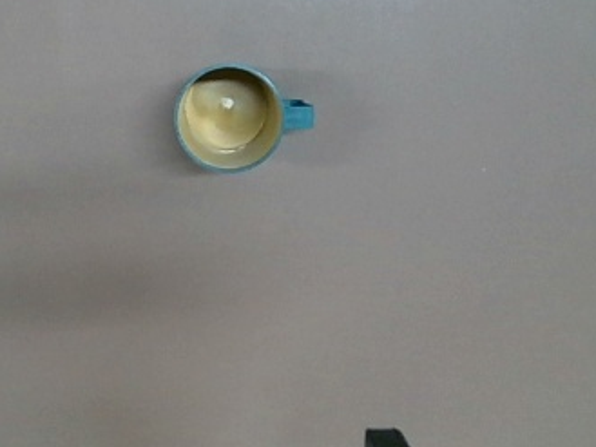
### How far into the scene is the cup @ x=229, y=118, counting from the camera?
60.8 cm

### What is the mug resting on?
The mug is resting on a plain grey surface.

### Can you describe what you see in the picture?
A blue mug with a yellowish inside sits on a plain grey surface, seen from above, with a small black object, possibly a gripper tip, at the bottom edge.

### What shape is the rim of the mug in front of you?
Round, like a circle.

